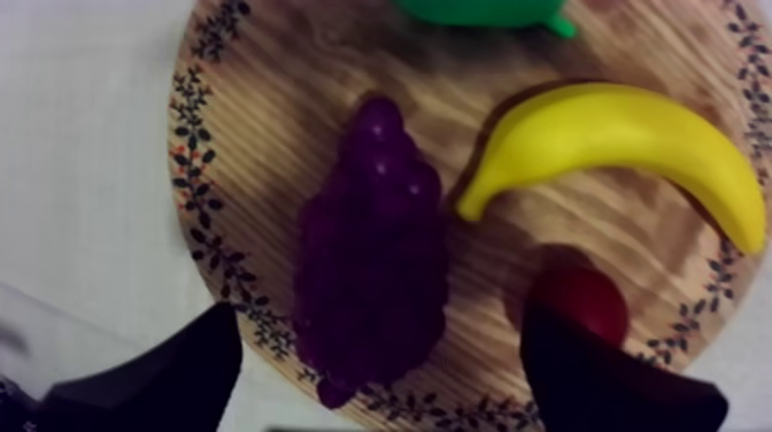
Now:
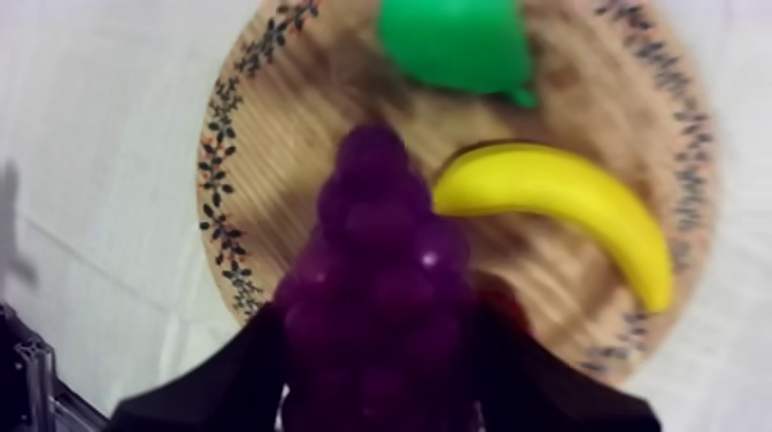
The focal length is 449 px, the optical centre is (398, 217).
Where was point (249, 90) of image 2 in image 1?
[217, 76]
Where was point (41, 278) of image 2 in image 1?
[32, 345]
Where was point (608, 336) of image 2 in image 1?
[696, 288]
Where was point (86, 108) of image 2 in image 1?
[34, 145]
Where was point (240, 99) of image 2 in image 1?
[207, 90]
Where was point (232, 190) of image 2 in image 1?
[221, 204]
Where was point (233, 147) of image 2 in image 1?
[211, 151]
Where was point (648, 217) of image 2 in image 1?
[732, 149]
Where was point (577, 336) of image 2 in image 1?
[663, 294]
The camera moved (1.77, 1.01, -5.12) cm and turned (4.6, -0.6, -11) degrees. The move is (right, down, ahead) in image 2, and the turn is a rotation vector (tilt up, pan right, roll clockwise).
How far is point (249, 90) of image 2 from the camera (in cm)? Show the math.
In image 1: (217, 76)
Lens distortion: too large to triangulate
Depth ≈ 23.9 cm
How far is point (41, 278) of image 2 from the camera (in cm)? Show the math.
In image 1: (32, 345)
Lens distortion: too large to triangulate
Depth ≈ 29.5 cm
